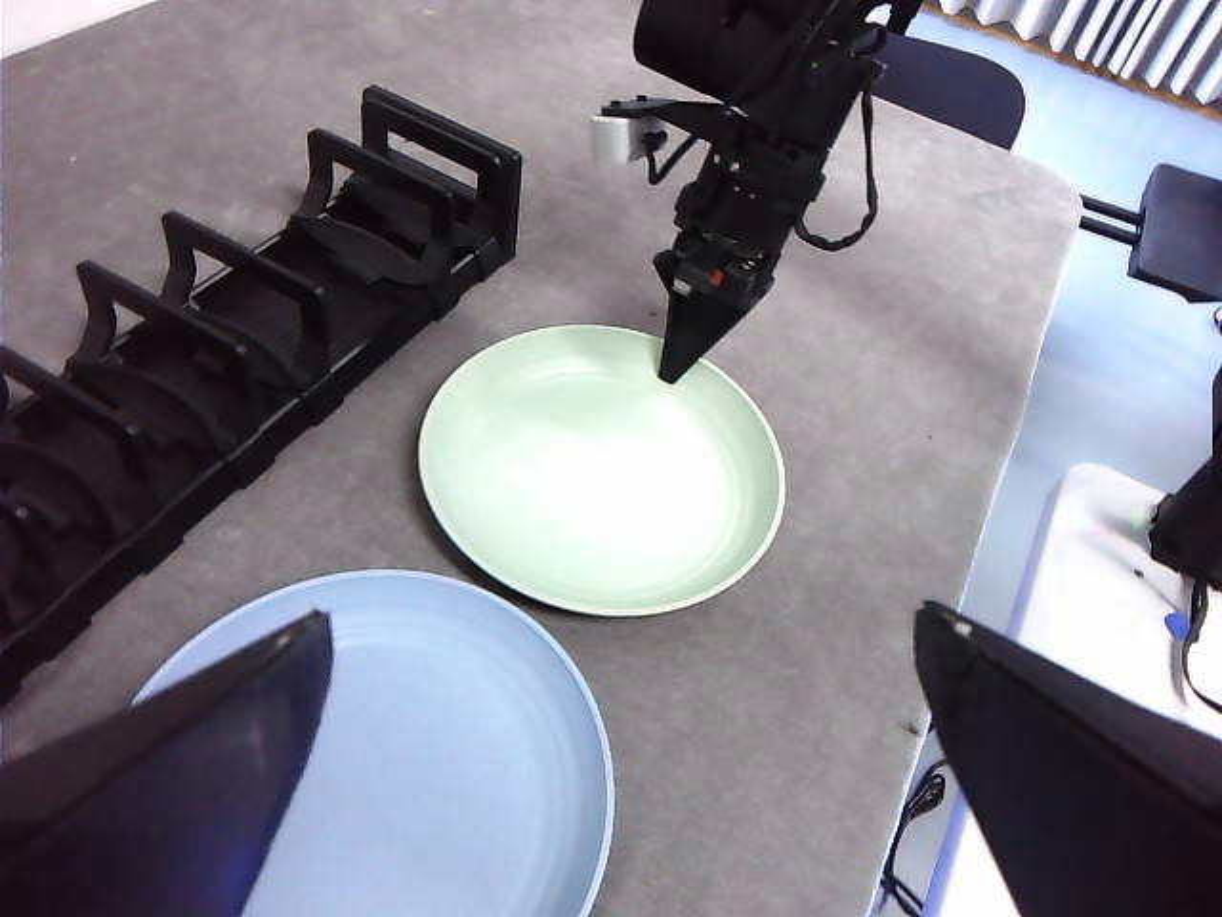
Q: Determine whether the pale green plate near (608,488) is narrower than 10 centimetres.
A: Nope.
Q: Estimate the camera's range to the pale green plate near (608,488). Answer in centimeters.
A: 48.6 centimetres.
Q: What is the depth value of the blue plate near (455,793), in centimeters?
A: 36.9 centimetres.
